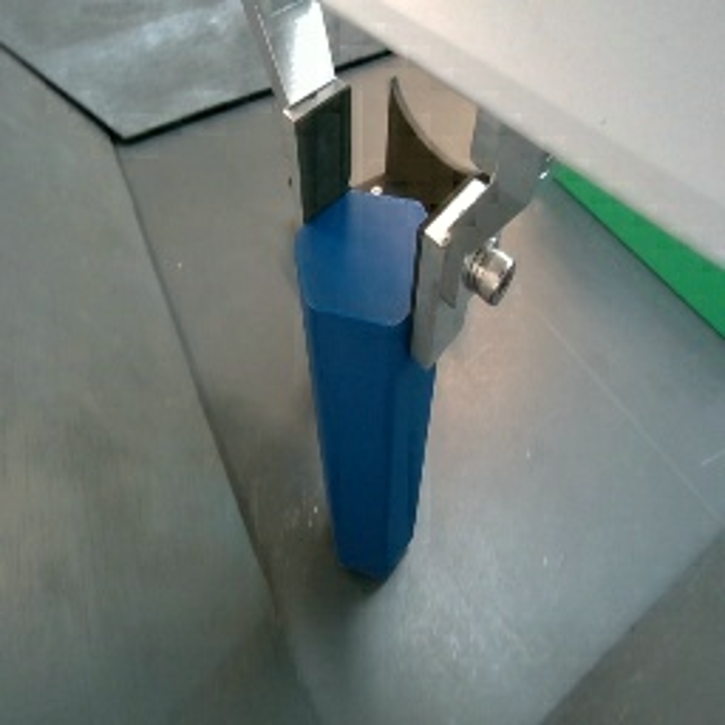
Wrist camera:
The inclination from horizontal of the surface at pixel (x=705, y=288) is 87 degrees.
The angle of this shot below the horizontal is 52 degrees.
